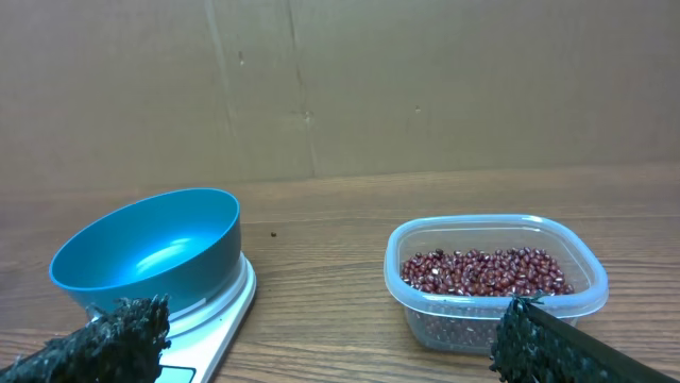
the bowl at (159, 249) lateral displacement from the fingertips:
8.1 inches to the left
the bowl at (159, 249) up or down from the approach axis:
down
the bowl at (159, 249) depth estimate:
15.6 inches
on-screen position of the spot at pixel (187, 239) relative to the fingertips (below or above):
above
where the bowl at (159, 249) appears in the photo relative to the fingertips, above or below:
above
